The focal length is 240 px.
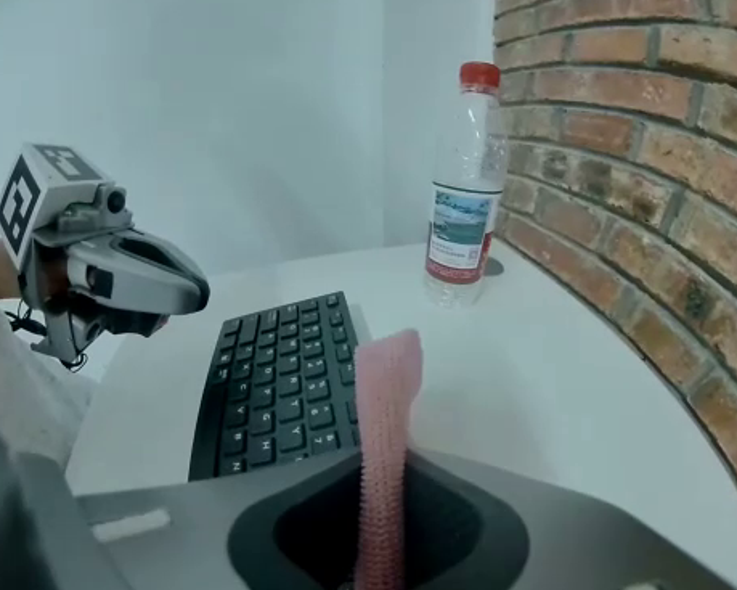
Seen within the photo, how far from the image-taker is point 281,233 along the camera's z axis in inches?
19.52

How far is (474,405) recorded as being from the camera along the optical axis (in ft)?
0.523

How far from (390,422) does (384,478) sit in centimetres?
2.0

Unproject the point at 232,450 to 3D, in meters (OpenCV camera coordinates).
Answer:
(-0.085, 0.091, 0.119)

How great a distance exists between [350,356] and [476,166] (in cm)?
17.8

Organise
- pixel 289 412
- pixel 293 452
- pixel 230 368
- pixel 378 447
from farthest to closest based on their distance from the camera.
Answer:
pixel 230 368, pixel 289 412, pixel 293 452, pixel 378 447

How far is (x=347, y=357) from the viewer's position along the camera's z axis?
0.172 meters

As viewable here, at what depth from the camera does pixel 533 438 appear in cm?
13.1

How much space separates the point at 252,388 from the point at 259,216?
0.409 meters

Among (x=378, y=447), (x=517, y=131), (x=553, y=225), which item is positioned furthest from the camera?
(x=517, y=131)

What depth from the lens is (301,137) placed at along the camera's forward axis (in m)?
0.406

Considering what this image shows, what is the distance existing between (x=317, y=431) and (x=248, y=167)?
47.9cm

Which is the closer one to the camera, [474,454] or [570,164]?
[474,454]

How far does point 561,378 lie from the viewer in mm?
169

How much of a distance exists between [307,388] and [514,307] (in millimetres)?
241

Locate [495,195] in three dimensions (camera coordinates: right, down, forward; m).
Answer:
(0.105, -0.087, 0.185)

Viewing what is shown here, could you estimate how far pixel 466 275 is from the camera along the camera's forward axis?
0.747 feet

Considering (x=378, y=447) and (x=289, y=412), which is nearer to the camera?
(x=378, y=447)

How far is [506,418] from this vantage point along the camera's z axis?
0.483ft

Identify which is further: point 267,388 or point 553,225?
point 553,225

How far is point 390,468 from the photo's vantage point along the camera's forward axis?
0.070 meters

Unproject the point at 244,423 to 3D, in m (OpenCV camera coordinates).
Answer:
(-0.081, 0.080, 0.135)

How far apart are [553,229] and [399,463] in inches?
14.89
